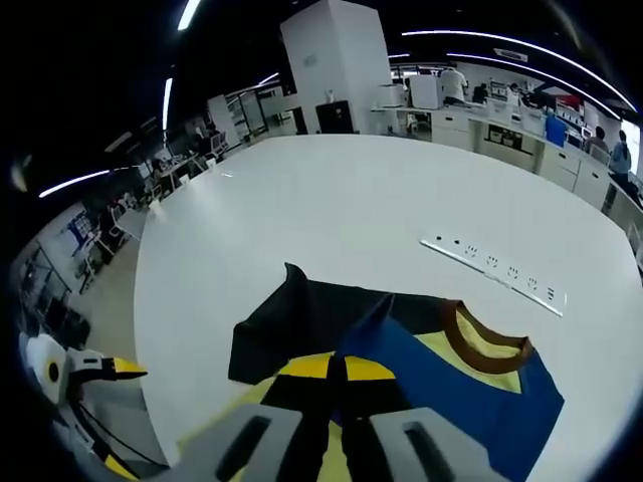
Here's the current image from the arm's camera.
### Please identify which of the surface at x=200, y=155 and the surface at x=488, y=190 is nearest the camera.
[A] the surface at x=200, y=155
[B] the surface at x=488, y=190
B

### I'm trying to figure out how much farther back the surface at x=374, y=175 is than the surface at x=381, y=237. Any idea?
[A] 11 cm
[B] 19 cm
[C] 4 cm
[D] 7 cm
B

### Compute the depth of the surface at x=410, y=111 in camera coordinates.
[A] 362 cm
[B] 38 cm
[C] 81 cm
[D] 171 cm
D

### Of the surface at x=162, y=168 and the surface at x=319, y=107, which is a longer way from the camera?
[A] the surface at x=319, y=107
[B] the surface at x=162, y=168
B

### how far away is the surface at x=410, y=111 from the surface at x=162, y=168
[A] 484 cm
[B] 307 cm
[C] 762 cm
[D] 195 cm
A

